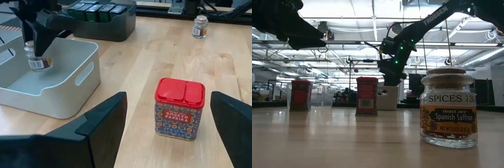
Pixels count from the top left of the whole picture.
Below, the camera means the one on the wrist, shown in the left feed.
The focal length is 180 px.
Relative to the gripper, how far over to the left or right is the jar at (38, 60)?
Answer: left: 24 cm
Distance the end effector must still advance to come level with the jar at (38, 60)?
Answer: 24 cm
